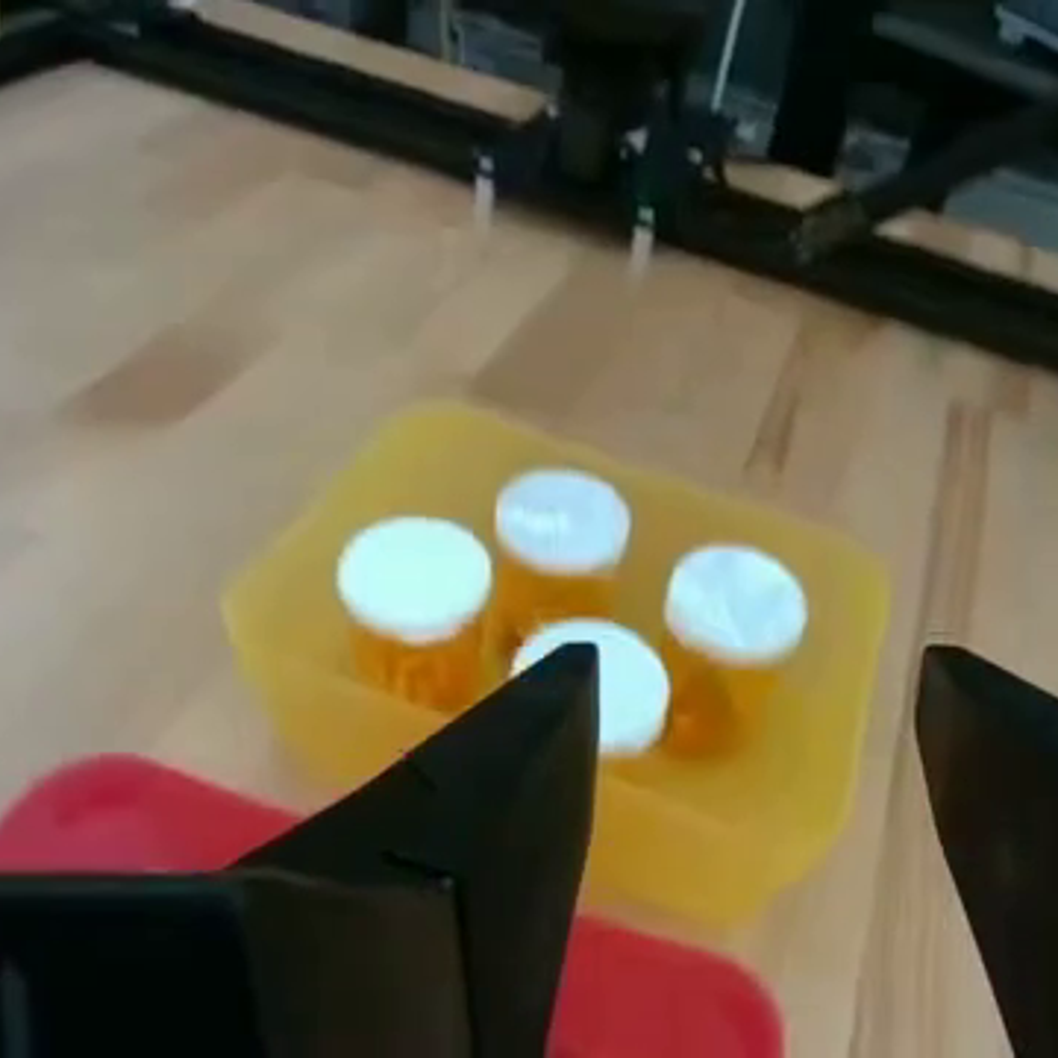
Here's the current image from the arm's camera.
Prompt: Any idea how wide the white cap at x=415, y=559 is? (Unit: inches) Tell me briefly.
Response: The white cap at x=415, y=559 is approximately 1.7 inches in width.

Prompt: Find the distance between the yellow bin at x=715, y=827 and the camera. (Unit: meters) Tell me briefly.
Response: The yellow bin at x=715, y=827 appears at a camera distance of 0.250 meters.

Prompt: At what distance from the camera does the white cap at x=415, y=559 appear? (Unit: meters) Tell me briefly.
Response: The white cap at x=415, y=559 is at a depth of 0.293 meters.

